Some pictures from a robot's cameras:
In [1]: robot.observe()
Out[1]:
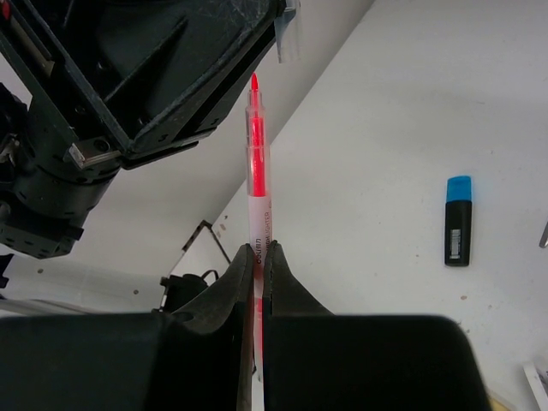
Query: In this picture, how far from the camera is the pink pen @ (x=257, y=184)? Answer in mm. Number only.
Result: 131
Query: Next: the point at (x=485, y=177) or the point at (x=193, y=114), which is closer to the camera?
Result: point at (x=193, y=114)
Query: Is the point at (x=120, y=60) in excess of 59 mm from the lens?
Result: yes
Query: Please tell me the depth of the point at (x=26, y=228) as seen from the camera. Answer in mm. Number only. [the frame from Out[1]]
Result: 231
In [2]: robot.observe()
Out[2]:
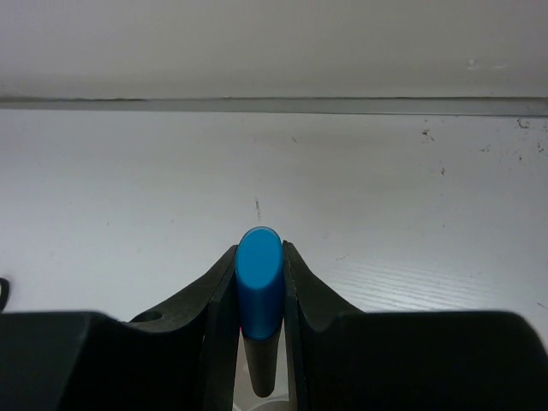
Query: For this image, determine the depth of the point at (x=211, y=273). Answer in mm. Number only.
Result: 107
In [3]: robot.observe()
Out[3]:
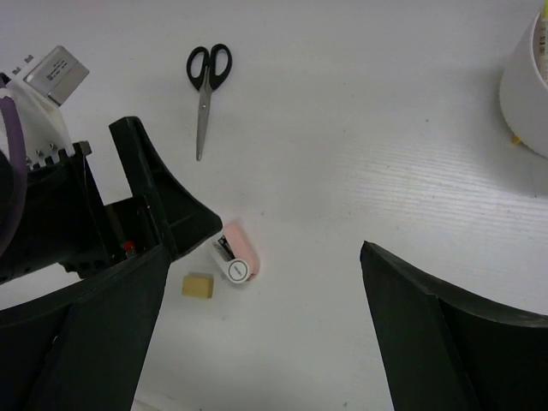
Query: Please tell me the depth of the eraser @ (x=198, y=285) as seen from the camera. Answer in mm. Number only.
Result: 375
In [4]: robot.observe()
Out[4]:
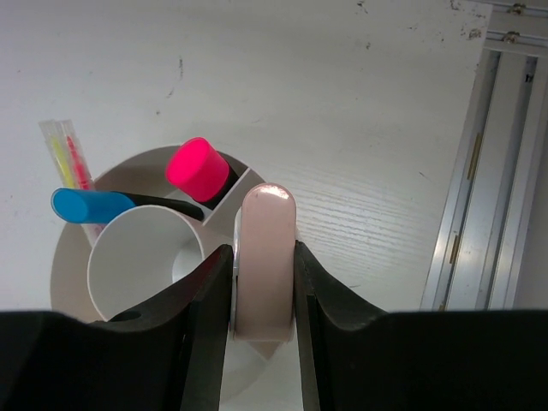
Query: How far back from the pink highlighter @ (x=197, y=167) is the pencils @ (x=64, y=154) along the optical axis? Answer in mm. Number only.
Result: 35
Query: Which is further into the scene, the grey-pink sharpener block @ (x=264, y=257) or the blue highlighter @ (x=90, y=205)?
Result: blue highlighter
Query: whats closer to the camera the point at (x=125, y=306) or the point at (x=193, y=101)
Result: point at (x=125, y=306)
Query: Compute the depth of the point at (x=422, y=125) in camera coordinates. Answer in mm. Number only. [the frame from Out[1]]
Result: 479
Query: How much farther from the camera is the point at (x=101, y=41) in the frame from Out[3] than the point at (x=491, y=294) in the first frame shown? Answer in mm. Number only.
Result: 190
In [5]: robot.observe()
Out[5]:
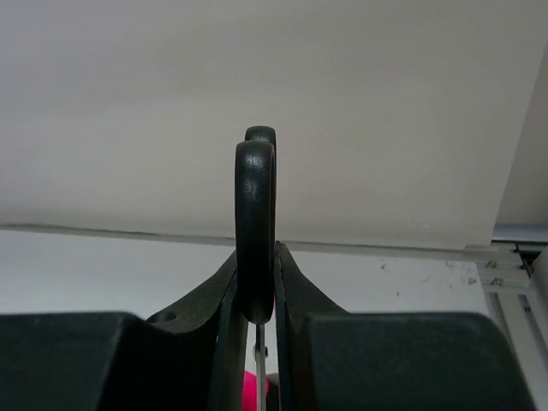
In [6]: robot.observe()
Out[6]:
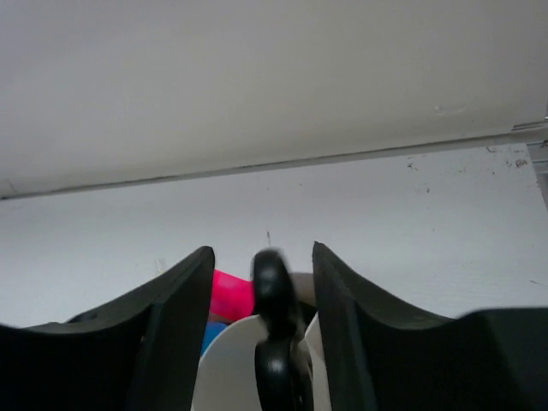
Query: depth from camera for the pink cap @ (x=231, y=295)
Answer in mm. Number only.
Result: 209
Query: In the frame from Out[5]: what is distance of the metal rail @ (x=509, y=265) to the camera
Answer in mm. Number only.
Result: 424
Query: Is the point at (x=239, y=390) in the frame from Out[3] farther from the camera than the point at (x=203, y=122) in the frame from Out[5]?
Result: no
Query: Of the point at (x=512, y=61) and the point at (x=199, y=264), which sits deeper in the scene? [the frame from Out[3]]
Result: point at (x=199, y=264)
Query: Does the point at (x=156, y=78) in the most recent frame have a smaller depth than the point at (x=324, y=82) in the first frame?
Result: yes
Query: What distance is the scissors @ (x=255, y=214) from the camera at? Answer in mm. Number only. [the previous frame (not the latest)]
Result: 94
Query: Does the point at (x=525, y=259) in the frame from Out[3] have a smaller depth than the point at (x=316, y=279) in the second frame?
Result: no
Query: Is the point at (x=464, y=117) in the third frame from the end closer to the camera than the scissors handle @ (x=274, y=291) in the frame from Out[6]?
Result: no
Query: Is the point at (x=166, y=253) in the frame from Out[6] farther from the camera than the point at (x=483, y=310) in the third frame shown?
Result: yes
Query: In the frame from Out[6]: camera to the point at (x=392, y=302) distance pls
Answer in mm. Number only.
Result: 82
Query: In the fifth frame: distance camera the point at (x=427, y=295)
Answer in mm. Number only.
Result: 392
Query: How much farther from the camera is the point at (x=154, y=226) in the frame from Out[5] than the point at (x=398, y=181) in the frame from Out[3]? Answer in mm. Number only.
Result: 234
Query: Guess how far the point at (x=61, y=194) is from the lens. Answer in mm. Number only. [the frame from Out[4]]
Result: 163
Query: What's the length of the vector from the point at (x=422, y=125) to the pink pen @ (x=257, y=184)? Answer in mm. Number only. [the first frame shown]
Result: 424
